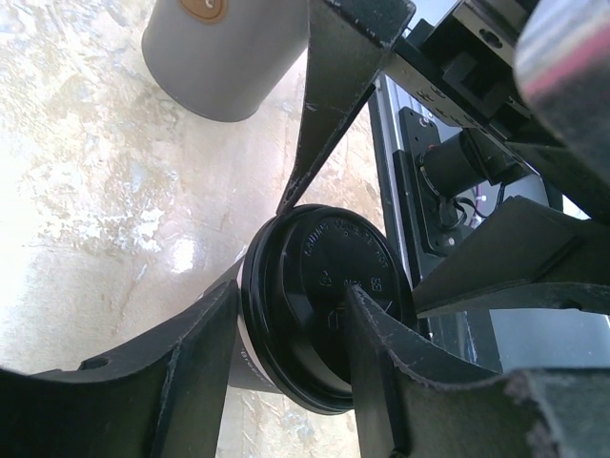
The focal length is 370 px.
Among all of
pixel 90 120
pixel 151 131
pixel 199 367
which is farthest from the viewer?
pixel 151 131

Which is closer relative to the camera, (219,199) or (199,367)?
(199,367)

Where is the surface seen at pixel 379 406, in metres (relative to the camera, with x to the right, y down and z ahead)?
(0.015, 0.038, 0.080)

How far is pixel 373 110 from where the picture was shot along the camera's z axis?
45.8 centimetres

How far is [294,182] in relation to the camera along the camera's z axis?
0.155 metres

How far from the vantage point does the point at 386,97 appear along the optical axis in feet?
1.601

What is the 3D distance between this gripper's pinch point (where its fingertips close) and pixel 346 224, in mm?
42

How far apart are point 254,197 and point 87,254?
0.415 ft

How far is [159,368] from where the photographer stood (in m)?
0.071

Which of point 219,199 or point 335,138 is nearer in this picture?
point 335,138

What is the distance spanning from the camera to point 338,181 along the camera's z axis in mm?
366

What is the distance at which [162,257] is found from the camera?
23.5 centimetres

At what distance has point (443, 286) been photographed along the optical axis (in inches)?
6.48

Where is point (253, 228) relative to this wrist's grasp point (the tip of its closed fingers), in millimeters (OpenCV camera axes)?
(-36, -27, 137)

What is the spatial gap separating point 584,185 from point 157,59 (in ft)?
0.897

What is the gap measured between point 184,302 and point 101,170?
0.098 m

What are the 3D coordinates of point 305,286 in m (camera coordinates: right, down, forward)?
(-0.002, 0.021, 0.141)

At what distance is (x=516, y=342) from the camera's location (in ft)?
1.454

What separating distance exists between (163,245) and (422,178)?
0.310m

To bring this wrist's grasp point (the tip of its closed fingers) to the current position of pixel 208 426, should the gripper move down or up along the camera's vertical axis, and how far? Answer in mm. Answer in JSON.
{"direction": "down", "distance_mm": 29}

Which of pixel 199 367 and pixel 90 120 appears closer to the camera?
pixel 199 367

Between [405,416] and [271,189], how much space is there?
262mm

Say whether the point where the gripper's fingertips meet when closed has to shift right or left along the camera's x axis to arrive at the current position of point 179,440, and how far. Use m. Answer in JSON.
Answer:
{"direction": "left", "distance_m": 0.020}

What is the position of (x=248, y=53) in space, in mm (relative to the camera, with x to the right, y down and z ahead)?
(-42, -118, 245)

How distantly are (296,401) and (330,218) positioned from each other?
76mm

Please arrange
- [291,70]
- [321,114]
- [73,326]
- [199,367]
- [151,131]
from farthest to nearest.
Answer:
[291,70] → [151,131] → [73,326] → [321,114] → [199,367]

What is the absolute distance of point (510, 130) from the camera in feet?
0.405
